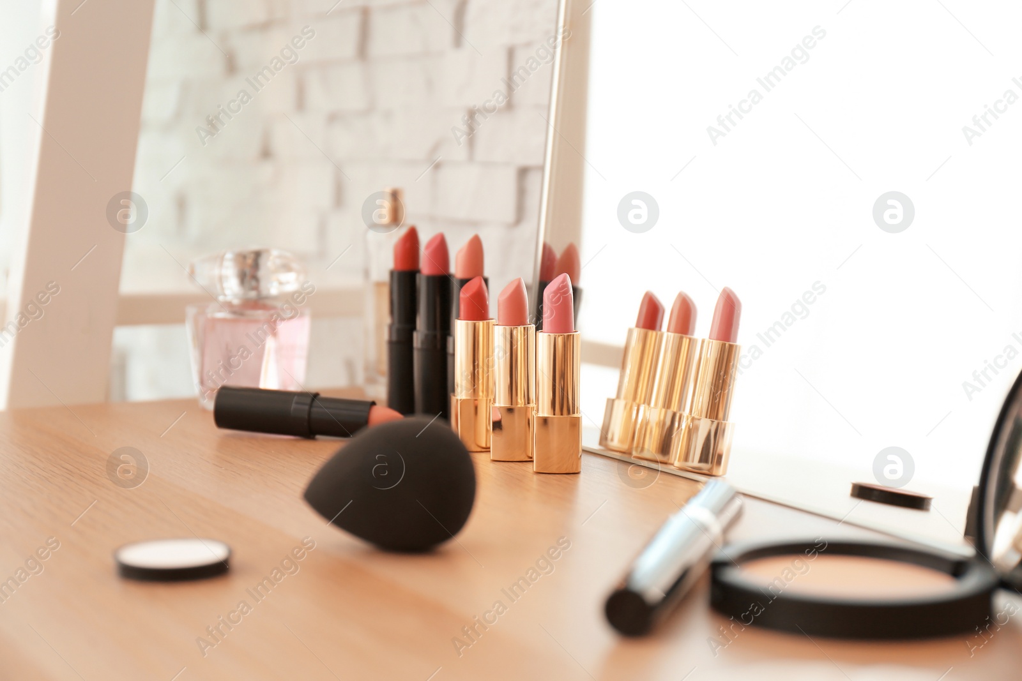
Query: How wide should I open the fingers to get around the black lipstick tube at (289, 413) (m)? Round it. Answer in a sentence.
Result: Edge to edge, the black lipstick tube at (289, 413) spans 0.02 m.
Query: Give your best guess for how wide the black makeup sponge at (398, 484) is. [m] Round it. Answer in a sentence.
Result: Side to side, the width of the black makeup sponge at (398, 484) is about 0.04 m.
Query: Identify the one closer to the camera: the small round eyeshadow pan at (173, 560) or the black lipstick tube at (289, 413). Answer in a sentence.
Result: In the depth comparison of the small round eyeshadow pan at (173, 560) and the black lipstick tube at (289, 413), the closer one is the small round eyeshadow pan.
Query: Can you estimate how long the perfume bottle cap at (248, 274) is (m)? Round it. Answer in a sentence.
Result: Tip to tip, the perfume bottle cap at (248, 274) measures about 0.05 m.
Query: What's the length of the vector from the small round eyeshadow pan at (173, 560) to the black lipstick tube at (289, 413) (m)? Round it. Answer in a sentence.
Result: The segment joining the small round eyeshadow pan at (173, 560) and the black lipstick tube at (289, 413) has a length of 0.16 m.
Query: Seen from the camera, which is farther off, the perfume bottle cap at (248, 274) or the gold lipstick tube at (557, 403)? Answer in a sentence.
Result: Comparing how far the perfume bottle cap at (248, 274) and the gold lipstick tube at (557, 403) are from the camera, the farther is the perfume bottle cap.
